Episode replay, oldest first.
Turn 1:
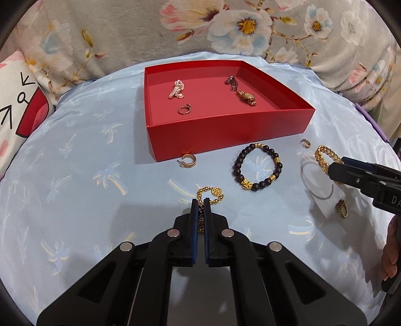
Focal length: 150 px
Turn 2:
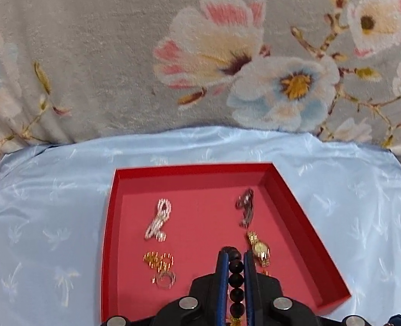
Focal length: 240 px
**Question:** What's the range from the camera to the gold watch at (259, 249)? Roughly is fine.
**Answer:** The gold watch at (259, 249) sits about 26 cm away.

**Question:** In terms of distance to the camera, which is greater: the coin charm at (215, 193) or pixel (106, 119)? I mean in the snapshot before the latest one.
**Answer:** I think pixel (106, 119).

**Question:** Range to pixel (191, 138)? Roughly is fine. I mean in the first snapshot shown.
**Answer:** 16 cm, roughly.

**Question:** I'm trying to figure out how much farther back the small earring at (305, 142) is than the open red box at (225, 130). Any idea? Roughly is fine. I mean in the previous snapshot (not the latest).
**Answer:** Estimated 4 cm.

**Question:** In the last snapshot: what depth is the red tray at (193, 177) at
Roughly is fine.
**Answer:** It's about 35 cm away.

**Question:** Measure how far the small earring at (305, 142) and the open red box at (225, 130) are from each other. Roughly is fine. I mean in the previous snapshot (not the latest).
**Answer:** That's roughly 14 cm.

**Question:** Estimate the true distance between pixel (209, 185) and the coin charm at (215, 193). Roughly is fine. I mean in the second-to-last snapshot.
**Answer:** About 1 cm.

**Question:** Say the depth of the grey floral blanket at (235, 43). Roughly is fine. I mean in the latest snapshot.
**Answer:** Its depth is about 35 cm.

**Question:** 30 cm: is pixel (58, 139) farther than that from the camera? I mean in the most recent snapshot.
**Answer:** Yes

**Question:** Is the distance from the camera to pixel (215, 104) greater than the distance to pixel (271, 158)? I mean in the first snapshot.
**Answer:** Yes

